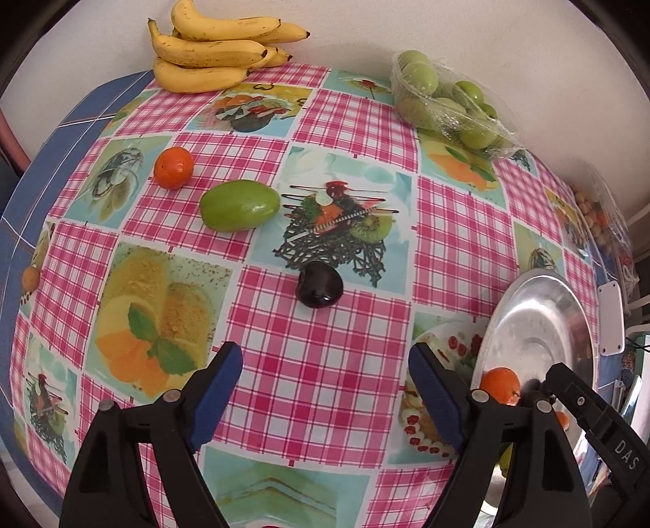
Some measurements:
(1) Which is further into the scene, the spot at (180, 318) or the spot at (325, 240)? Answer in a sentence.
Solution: I think the spot at (325, 240).
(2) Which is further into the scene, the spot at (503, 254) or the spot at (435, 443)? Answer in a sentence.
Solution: I think the spot at (503, 254).
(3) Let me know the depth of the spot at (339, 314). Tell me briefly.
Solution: Roughly 167 mm.
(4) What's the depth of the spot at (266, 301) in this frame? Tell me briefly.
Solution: Depth: 164 mm.
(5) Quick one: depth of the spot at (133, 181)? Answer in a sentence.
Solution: It's 180 mm away.
